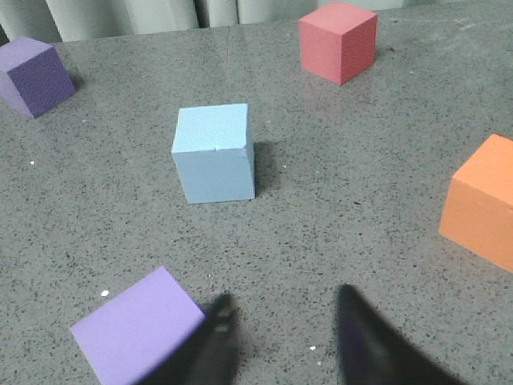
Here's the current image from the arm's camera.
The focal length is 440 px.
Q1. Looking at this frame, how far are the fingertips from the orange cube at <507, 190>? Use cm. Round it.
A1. 23

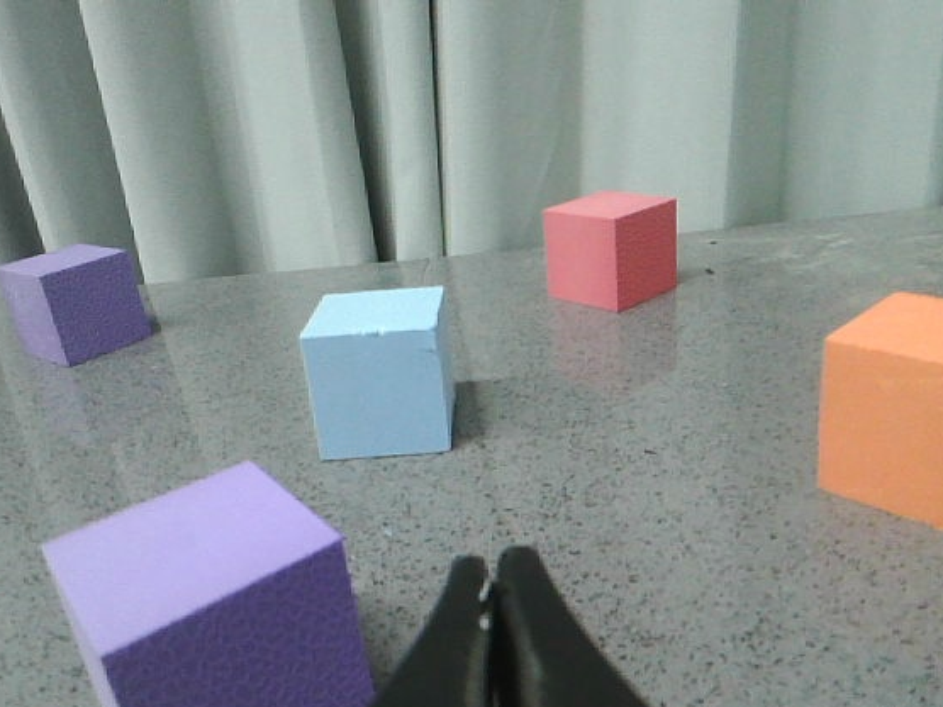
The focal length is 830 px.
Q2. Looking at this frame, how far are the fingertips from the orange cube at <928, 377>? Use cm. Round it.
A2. 22

